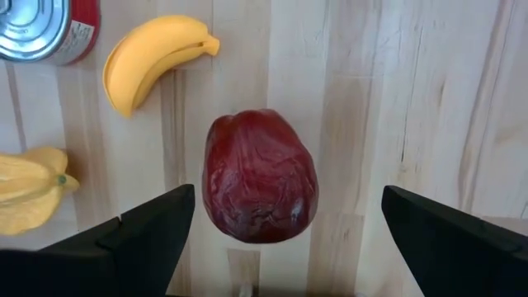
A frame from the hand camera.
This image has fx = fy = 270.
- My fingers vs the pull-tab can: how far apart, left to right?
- Left by 0.159 metres
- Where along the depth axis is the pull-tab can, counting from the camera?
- 0.182 metres
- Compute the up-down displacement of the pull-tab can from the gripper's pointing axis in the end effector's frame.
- Up by 0.070 metres
